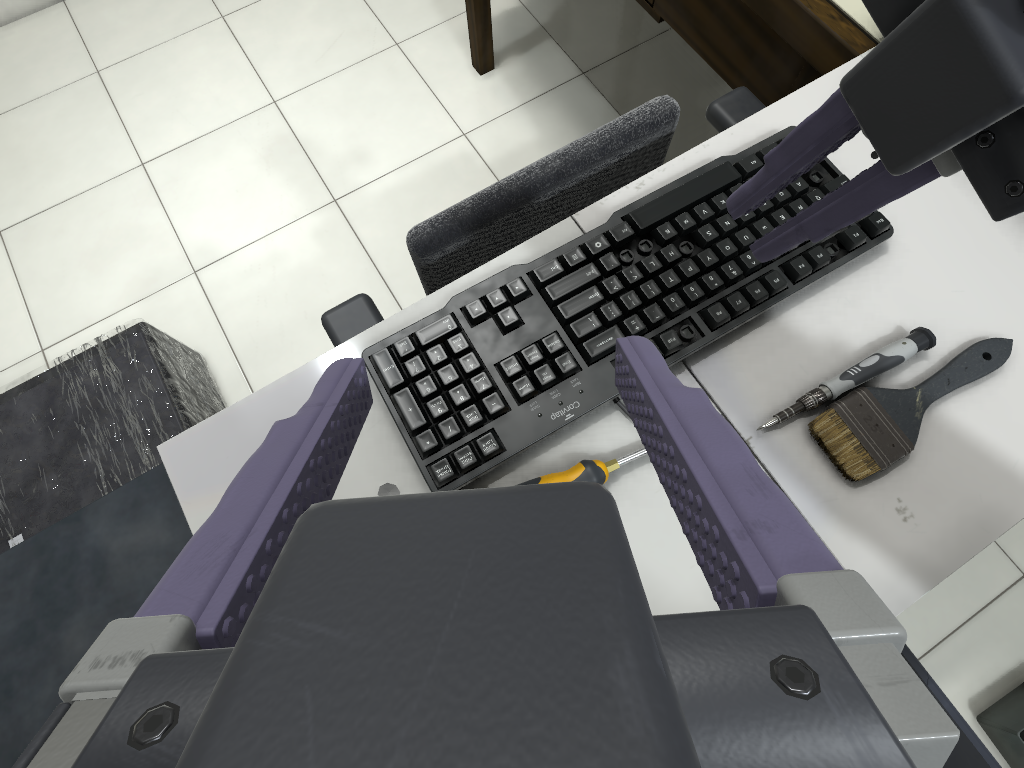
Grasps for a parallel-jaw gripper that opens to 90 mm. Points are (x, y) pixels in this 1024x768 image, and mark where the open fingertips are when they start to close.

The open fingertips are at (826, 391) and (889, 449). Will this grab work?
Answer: No

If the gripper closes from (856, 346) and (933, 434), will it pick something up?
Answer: Yes

